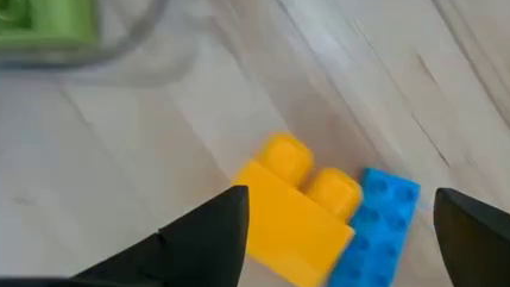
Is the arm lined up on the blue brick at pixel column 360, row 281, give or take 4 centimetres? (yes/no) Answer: no
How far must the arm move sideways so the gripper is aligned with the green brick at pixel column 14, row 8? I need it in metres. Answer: The left/right displacement of the green brick at pixel column 14, row 8 relative to the tool tip is 0.15 metres to the left.
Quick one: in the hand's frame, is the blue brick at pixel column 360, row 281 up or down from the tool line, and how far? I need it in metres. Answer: The up/down move of the end effector in its own frame that lines it up with the blue brick at pixel column 360, row 281 is 0.09 metres down.
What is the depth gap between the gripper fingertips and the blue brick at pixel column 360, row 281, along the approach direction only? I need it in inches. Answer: For the fingertips to be even with the blue brick at pixel column 360, row 281, the arm must advance 3 inches.
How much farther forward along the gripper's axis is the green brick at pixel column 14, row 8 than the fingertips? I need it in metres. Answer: Depth-wise, along the approach, the green brick at pixel column 14, row 8 lies in front of the fingers by 0.09 metres.
